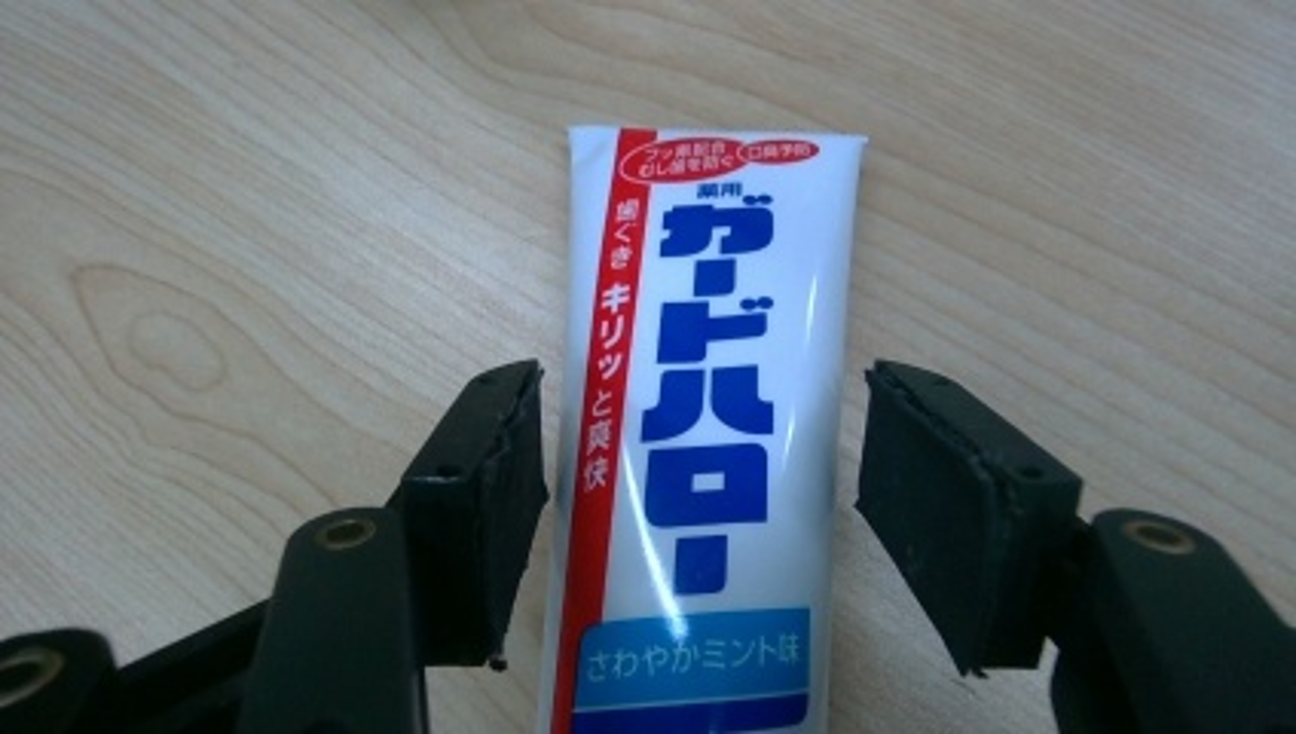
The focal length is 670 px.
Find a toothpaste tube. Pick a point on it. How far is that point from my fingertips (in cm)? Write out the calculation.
Where the fingertips would meet: at (699, 405), depth ~ 11.2 cm
Toothpaste tube: at (710, 460), depth ~ 9.7 cm
Forward = object depth - fingertip depth = 9.7 - 11.2 = -1.5 cm
Right of the fingertips ~ 0.0 cm
Down from the fingertips ~ 0.7 cm
Total distance = sqrt(forward**2 + right**2 + down**2) = sqrt((-1.5)**2 + 0.0**2 + 0.7**2) = 1.7 cm
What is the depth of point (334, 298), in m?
0.140
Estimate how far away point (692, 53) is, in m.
0.155
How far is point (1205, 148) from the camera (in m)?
0.143
